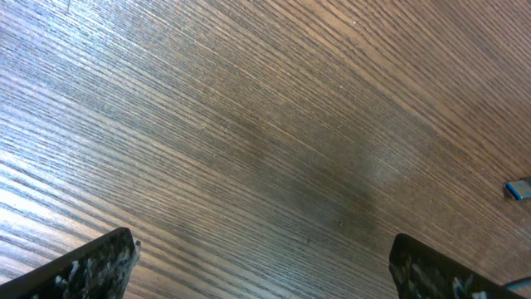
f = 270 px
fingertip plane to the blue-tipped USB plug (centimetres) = 8
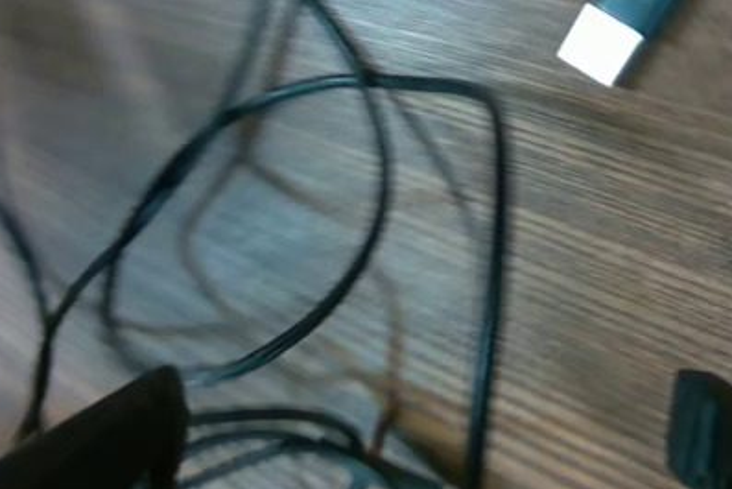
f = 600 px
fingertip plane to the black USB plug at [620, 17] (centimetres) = 5
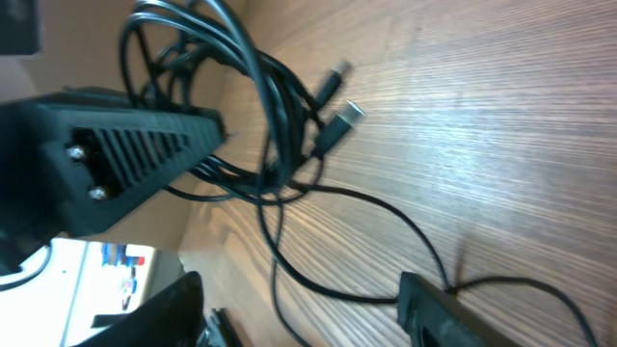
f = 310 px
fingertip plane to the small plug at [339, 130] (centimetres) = 5
